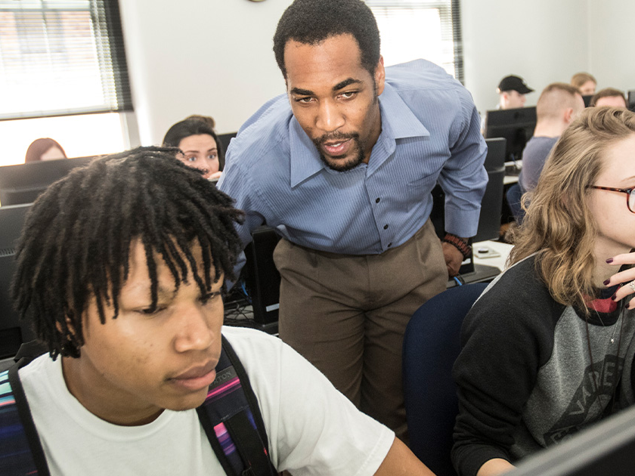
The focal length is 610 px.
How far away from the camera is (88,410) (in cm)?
82

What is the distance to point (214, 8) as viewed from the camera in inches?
176

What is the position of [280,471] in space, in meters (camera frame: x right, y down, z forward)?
(-0.06, 0.36, 0.95)

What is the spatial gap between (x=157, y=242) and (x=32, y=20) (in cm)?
406

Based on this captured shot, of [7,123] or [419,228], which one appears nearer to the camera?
[419,228]

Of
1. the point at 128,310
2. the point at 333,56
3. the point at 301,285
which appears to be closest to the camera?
the point at 128,310

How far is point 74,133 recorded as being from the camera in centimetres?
445

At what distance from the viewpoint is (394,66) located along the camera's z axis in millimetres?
1932

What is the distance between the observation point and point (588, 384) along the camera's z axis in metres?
1.14

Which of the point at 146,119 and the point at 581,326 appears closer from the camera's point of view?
the point at 581,326

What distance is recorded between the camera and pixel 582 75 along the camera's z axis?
597 cm

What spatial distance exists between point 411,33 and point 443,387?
496 cm

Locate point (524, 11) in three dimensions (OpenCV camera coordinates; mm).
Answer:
(2092, -2291, 6059)

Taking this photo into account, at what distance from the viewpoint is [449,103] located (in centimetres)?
169

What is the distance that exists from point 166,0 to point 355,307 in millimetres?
3426

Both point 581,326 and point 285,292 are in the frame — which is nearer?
point 581,326

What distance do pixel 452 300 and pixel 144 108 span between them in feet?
12.2

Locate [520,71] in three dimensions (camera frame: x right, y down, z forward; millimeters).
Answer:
(2078, -1706, 6130)

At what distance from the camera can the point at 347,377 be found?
1.69 meters

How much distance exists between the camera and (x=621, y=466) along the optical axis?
0.34 meters

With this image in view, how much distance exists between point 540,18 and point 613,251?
5761 mm

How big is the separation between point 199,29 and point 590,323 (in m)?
3.95

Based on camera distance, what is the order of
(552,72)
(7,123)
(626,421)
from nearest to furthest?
(626,421) → (7,123) → (552,72)
